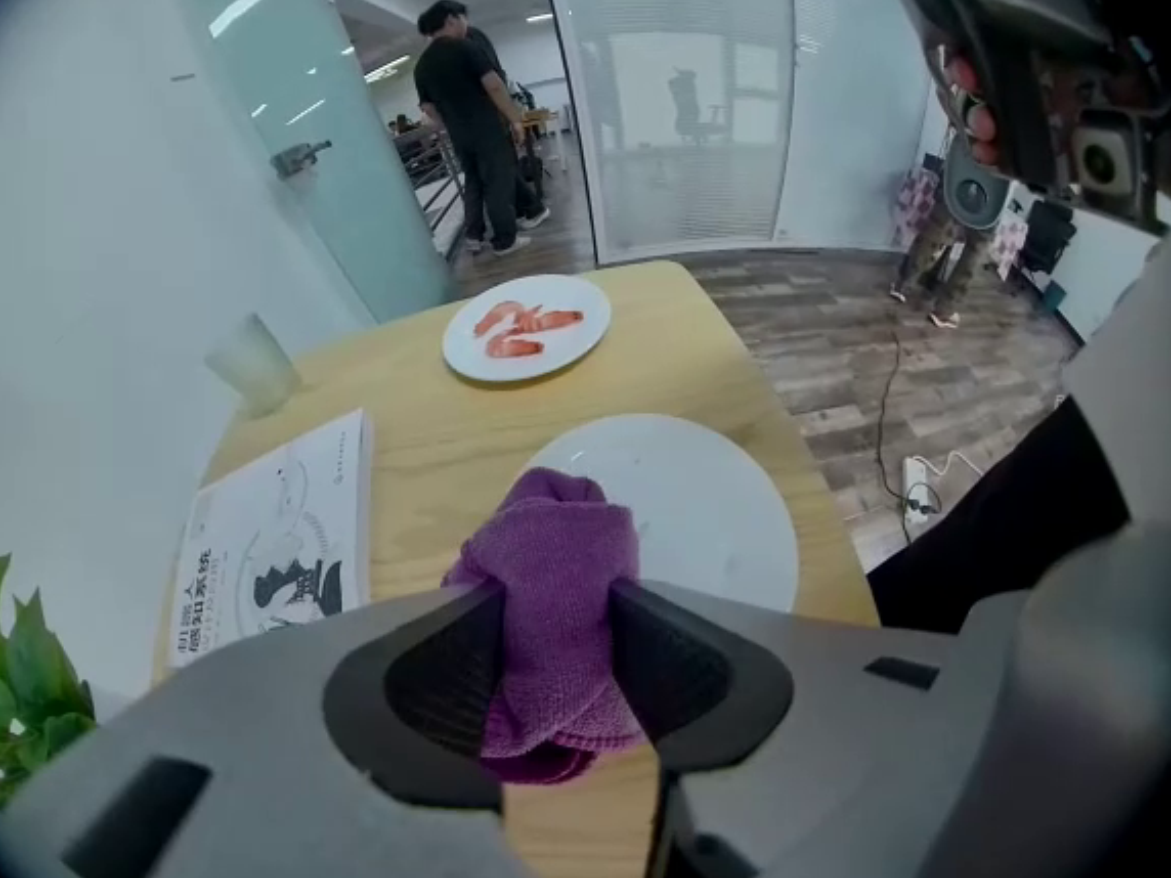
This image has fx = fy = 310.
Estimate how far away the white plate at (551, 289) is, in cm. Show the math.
Real size ≈ 15.2 cm
Edges: (448, 359), (605, 296)
Size in pixels = √((605 - 448)² + (359 - 296)²) = 169 px
Distance from the camera = focal length × real size / size in pixels = 310 × 15.2 / 169 = 27.9 cm
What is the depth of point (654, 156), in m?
1.25
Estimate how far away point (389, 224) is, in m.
1.08
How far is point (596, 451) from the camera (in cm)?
17.9
